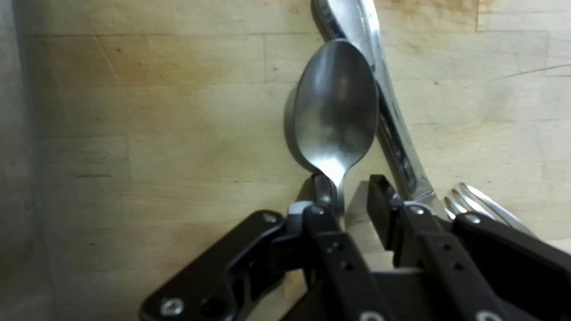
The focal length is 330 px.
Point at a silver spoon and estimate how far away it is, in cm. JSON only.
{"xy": [337, 102], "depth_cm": 15.2}
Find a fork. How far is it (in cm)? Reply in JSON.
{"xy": [486, 203], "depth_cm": 18.5}
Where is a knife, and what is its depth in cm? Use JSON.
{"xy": [401, 156], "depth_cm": 17.4}
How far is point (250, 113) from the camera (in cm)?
16.6
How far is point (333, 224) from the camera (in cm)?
11.6
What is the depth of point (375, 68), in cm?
16.4
